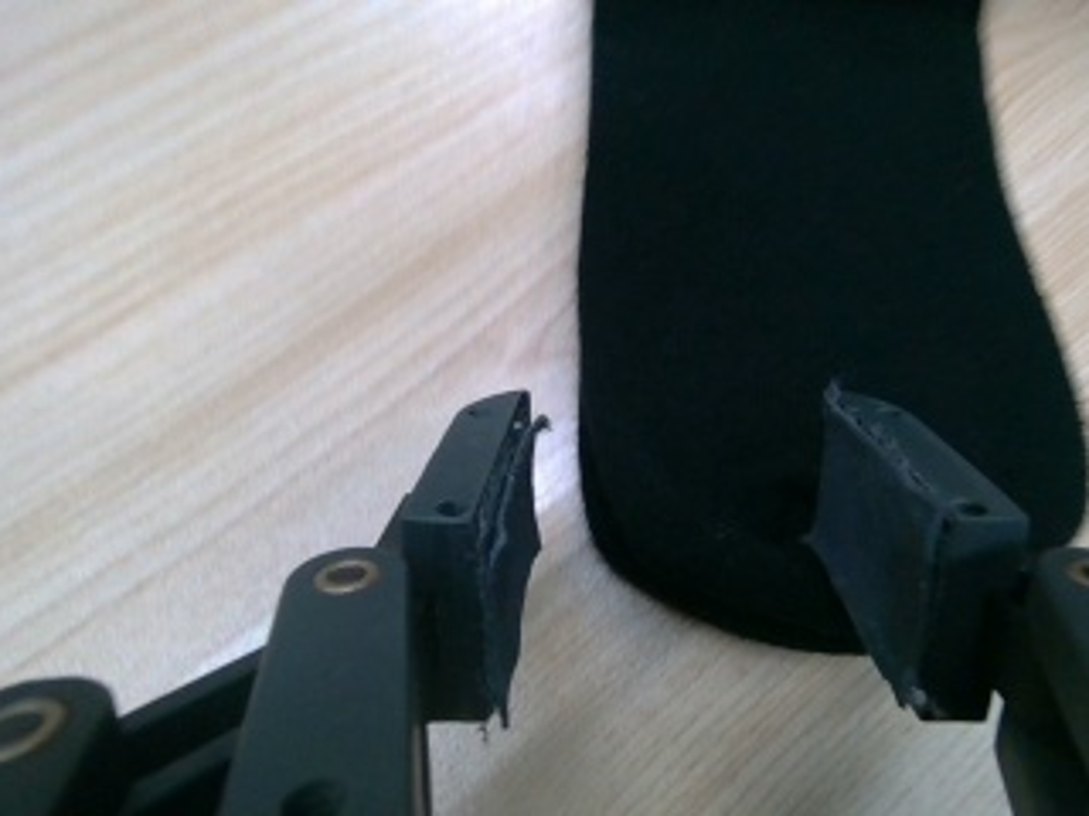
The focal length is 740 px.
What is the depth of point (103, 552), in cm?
12.3
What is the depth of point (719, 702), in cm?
11.5
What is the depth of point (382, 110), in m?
0.161
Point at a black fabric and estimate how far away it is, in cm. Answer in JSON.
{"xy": [801, 256], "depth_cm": 13.6}
